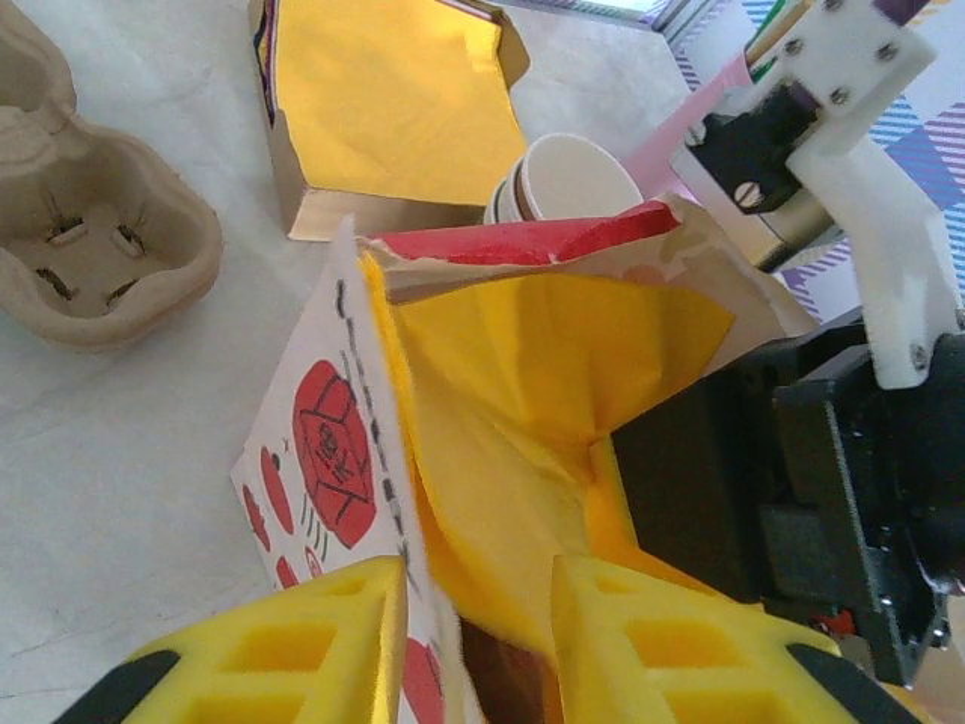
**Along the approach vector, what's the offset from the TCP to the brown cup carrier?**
roughly 25.2cm

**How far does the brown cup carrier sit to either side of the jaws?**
left 20.1cm

